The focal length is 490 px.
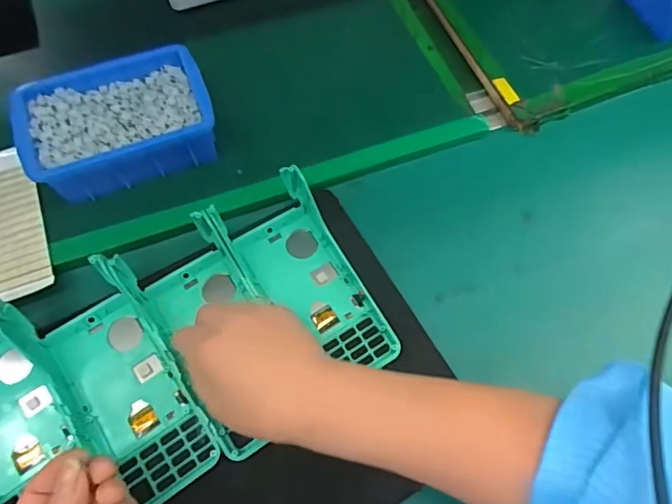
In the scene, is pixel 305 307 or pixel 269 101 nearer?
pixel 305 307

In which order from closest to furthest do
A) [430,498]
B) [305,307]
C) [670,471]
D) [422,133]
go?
[670,471], [430,498], [305,307], [422,133]

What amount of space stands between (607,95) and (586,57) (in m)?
0.052

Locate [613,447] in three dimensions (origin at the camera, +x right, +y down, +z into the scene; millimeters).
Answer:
(132, 93, 226)

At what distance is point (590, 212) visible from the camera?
466 millimetres

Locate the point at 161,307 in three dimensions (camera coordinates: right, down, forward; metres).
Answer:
(-0.138, 0.044, 0.396)

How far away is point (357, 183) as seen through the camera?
0.452 metres

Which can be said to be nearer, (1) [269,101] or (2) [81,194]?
(2) [81,194]

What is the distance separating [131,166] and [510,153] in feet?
1.143

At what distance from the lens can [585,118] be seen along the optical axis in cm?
47.3

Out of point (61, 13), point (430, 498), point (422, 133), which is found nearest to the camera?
point (430, 498)

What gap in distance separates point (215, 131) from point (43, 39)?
0.259m

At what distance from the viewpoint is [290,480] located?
0.347 m

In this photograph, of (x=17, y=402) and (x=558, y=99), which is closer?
(x=17, y=402)

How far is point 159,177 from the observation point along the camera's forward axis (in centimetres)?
44.1

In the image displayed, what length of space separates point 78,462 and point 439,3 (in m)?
0.536

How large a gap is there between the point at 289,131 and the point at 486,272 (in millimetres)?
230

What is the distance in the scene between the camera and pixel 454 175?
1.576ft

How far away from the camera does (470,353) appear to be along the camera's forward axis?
1.370ft

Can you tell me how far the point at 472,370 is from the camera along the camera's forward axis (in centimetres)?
41.5

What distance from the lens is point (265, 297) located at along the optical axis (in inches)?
15.63

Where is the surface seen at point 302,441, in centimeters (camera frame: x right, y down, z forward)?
(-1.9, 11.3, 29.4)

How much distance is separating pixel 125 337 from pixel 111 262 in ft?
0.221
